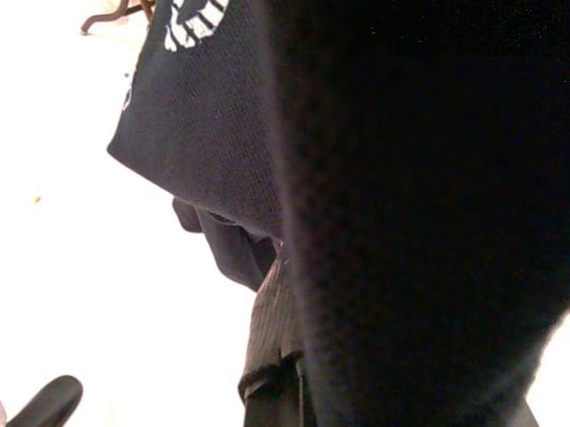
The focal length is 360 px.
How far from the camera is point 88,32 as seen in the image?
1.06m

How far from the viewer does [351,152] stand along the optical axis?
0.188 ft

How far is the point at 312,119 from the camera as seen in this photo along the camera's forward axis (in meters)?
0.06

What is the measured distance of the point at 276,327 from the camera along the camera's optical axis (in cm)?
6.6

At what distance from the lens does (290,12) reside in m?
0.06

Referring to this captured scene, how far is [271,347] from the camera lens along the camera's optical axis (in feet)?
0.21

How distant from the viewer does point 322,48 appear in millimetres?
55

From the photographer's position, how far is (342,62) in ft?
0.18

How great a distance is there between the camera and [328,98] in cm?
5.6

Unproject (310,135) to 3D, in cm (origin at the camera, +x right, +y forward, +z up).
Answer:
(0.4, 5.8, 1.2)

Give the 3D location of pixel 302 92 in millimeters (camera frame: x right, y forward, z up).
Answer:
(3, 58, 19)
